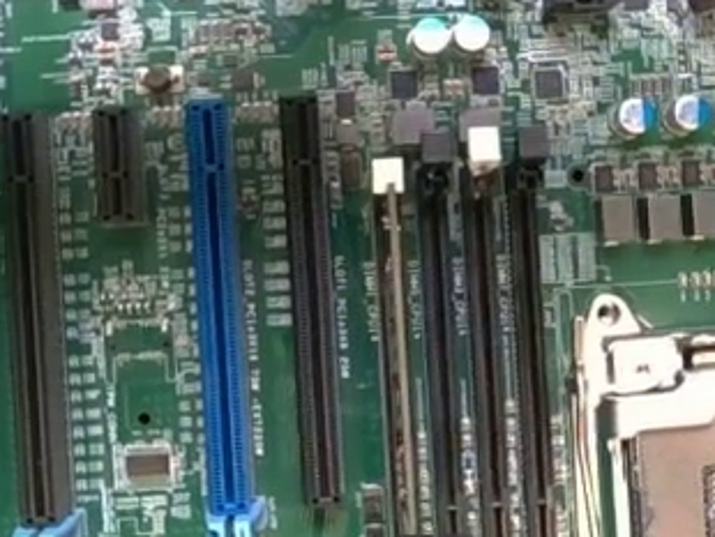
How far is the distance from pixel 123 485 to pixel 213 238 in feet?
0.200

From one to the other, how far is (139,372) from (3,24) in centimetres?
8.5

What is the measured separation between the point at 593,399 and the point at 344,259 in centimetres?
6.6

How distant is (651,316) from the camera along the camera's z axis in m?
0.212

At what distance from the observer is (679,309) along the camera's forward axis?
8.34 inches

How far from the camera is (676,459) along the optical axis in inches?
8.28

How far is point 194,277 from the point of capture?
200 mm

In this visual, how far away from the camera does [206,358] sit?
0.647 feet

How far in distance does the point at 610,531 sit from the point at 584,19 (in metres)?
0.119

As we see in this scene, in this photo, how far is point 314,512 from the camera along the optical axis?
21.1 centimetres

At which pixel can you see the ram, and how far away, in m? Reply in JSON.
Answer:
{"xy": [395, 351], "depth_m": 0.209}

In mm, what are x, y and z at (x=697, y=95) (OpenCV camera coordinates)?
(77, -39, 202)

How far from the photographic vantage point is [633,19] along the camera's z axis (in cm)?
20.9

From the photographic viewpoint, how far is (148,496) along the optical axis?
0.688 ft

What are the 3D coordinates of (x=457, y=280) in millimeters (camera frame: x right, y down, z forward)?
(23, 2, 209)
